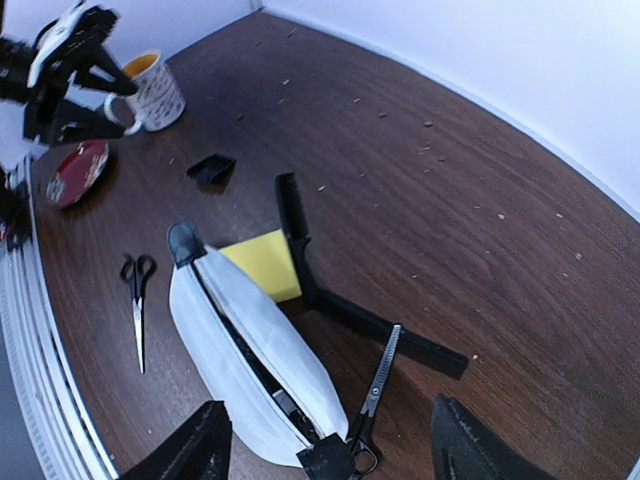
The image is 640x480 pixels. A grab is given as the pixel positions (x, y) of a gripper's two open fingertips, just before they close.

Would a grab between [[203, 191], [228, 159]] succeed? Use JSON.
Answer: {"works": true}

